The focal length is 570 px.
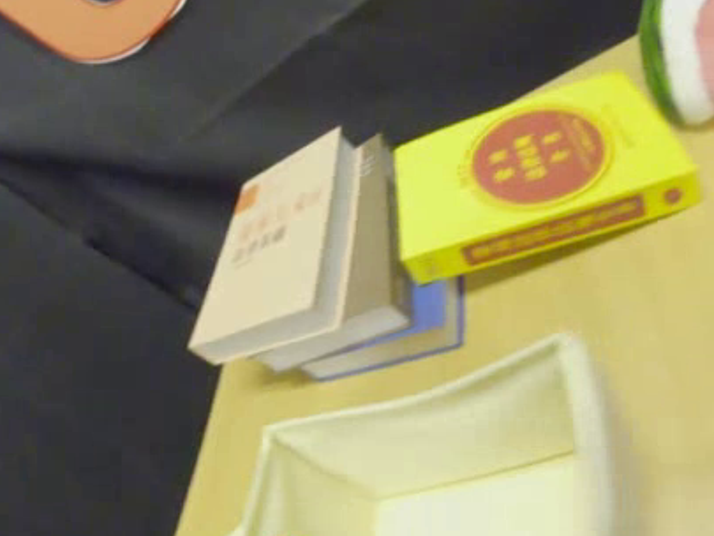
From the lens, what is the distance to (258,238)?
0.61 m

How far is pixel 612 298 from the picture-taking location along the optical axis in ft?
1.46

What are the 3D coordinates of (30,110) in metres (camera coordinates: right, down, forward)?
(-0.521, -0.320, 0.808)

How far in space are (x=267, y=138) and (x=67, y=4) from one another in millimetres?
393

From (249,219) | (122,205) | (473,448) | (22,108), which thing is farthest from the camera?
(122,205)

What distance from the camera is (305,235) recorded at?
555 mm

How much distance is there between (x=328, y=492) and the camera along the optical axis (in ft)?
1.13

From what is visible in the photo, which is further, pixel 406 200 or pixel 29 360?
pixel 29 360

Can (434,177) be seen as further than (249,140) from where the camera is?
No

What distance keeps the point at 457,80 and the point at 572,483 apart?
626mm

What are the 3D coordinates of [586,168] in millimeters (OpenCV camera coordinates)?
(217, -101, 478)

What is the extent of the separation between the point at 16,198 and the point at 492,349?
0.86 metres

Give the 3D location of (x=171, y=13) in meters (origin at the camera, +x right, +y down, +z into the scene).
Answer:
(-0.231, -0.427, 0.716)

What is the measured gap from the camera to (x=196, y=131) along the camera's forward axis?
0.85 metres

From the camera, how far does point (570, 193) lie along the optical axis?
0.47 metres

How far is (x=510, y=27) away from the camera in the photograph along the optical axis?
0.71m

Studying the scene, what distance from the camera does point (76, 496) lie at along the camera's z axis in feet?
2.69

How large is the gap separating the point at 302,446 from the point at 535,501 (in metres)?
0.18

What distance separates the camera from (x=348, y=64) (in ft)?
2.52

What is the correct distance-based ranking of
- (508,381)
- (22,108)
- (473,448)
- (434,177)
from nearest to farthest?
1. (508,381)
2. (473,448)
3. (434,177)
4. (22,108)

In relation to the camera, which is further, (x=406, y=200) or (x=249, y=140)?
(x=249, y=140)

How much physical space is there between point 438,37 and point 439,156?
27.3cm

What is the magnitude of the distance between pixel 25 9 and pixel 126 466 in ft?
3.02
